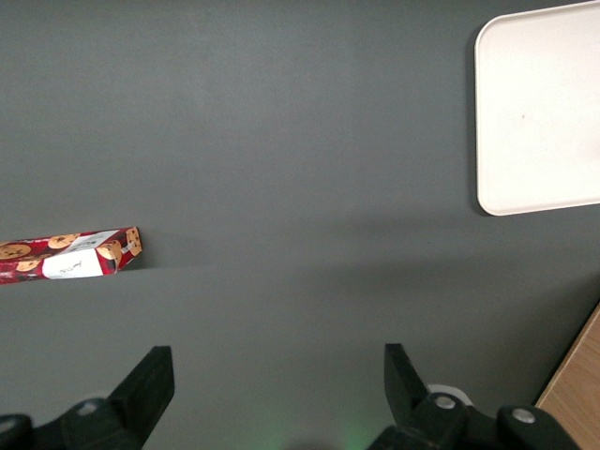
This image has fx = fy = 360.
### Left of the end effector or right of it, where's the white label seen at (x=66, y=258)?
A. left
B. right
A. left

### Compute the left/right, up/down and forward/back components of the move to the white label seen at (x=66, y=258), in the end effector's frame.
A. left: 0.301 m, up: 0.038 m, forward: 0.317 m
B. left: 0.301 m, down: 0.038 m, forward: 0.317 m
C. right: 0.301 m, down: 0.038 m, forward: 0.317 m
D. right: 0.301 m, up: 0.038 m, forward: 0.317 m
B. left: 0.301 m, down: 0.038 m, forward: 0.317 m

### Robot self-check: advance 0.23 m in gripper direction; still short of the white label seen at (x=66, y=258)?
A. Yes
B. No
A. Yes

